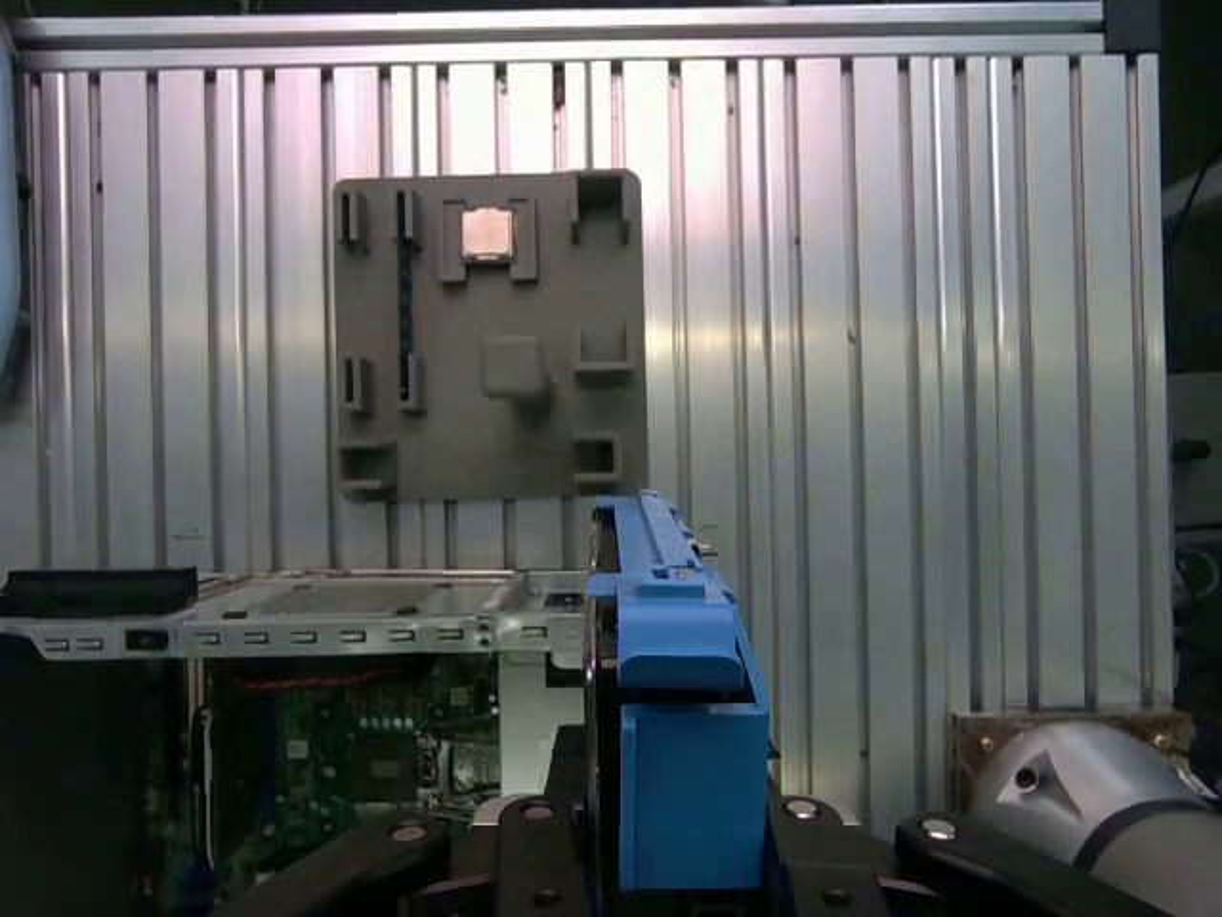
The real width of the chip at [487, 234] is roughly 33 millimetres.
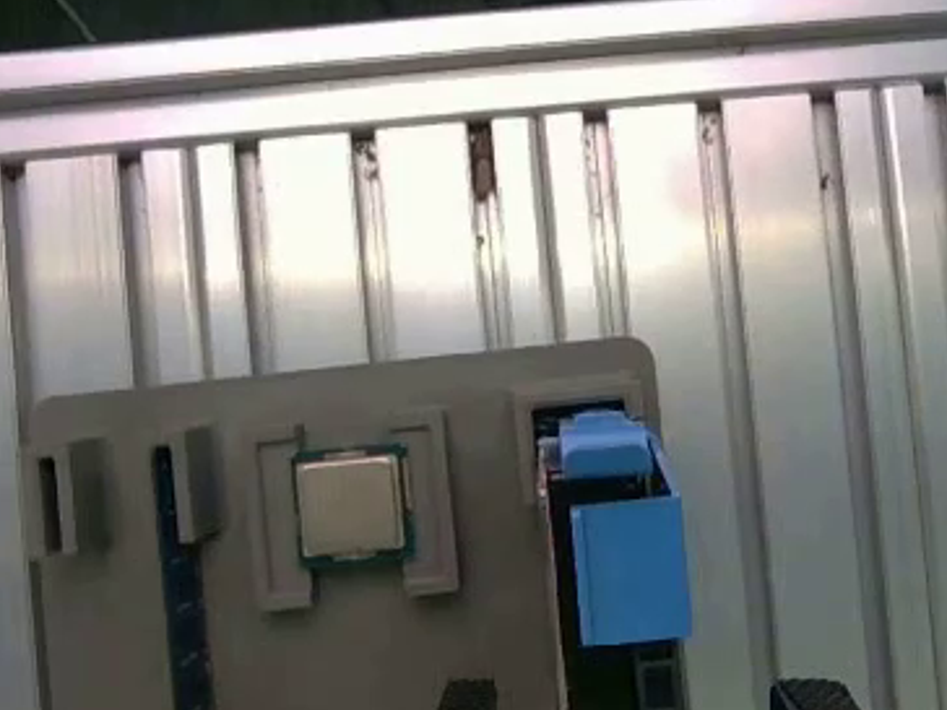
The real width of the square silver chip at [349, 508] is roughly 34 millimetres.
